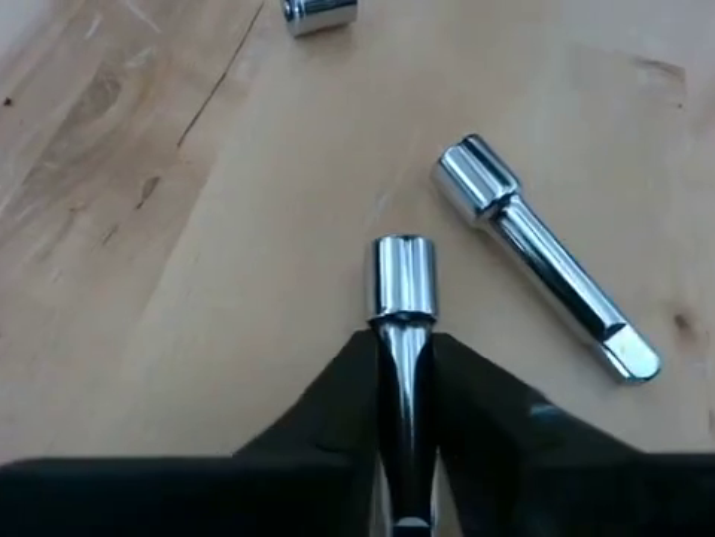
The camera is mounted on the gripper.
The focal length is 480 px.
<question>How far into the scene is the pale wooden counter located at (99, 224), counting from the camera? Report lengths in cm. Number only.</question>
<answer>8.1</answer>
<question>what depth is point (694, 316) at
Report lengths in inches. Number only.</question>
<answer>3.3</answer>
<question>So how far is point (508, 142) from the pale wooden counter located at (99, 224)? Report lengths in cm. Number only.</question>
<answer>7.7</answer>
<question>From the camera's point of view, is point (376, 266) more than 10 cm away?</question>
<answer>no</answer>
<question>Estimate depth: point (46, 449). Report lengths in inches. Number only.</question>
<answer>2.8</answer>
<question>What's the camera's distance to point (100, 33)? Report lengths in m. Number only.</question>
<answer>0.094</answer>
